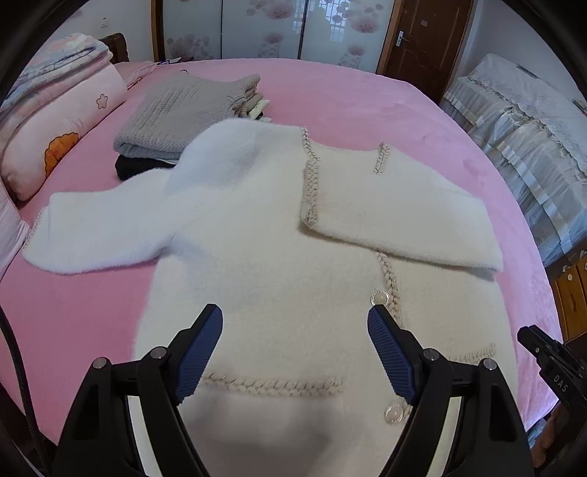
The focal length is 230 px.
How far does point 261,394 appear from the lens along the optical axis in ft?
0.586

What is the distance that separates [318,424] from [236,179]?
329 mm

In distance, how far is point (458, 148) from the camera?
0.547 meters

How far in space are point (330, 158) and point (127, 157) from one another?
0.387 m

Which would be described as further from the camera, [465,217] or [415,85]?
[415,85]

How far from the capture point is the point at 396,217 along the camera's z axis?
316mm

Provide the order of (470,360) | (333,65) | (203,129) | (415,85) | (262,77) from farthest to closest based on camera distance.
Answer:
(415,85), (333,65), (262,77), (203,129), (470,360)

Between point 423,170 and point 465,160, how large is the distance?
31.2 centimetres

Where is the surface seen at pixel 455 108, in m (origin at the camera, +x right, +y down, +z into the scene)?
(1.296, -1.115, 1.167)

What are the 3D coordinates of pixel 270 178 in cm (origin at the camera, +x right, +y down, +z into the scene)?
(-3.2, -10.9, 33.3)

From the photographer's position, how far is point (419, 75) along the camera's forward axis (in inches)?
69.97

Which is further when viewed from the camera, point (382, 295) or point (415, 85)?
point (415, 85)

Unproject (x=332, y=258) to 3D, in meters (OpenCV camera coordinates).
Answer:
(0.049, 0.012, 0.266)

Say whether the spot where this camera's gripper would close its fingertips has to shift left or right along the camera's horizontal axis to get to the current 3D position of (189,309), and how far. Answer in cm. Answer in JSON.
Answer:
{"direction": "left", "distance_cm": 10.8}

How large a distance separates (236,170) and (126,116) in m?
0.613

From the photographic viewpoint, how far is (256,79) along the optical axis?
411 mm

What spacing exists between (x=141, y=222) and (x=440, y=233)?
0.452m

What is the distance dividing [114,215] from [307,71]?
3.399 ft

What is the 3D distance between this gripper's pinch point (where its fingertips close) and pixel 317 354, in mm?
105

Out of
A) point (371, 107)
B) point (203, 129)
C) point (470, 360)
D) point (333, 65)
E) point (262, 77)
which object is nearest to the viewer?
point (470, 360)

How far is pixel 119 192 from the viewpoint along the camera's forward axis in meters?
0.290

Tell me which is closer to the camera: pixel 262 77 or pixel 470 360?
pixel 470 360

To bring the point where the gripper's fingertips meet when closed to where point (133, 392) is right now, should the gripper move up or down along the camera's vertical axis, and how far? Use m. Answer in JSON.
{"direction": "down", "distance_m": 0.018}

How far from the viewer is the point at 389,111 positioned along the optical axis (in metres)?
0.623

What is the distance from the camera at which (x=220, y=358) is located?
0.193m

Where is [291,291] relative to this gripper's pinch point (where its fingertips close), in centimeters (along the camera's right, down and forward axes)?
(0.0, 1.1, 10.9)

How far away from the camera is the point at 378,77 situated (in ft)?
3.186
